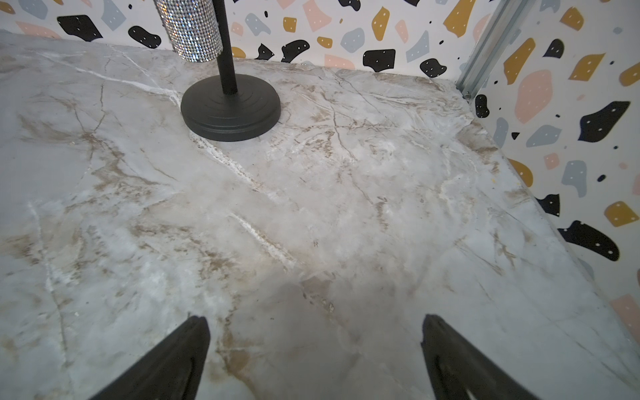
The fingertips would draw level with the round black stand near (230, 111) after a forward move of 19.3 cm.
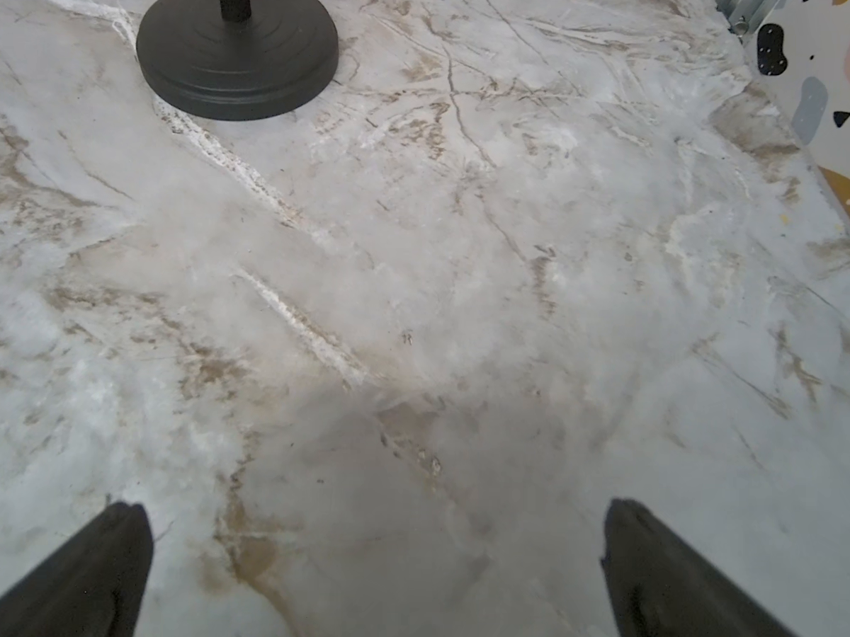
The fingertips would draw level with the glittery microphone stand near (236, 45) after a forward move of 21.0 cm.
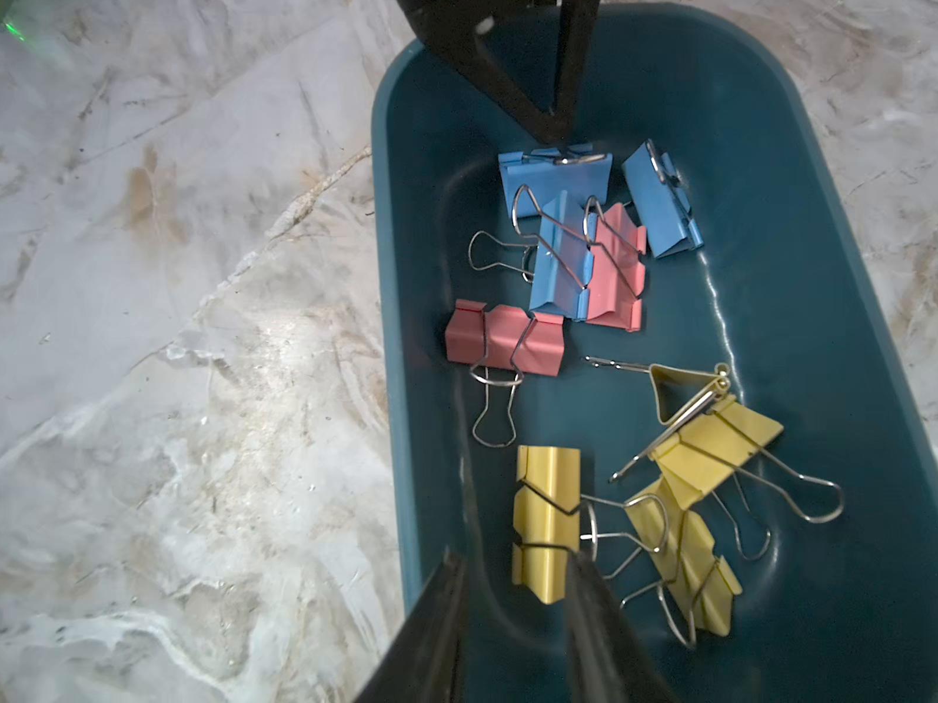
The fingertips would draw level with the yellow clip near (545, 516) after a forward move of 5.2 cm.
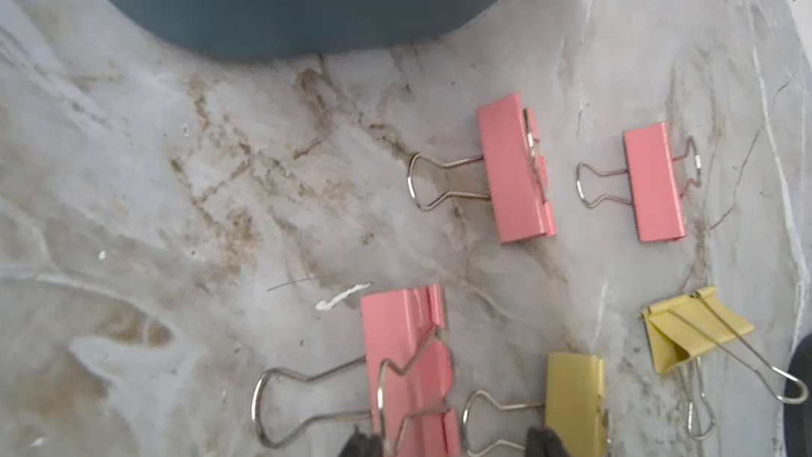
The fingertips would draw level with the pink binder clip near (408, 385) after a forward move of 4.3 cm.
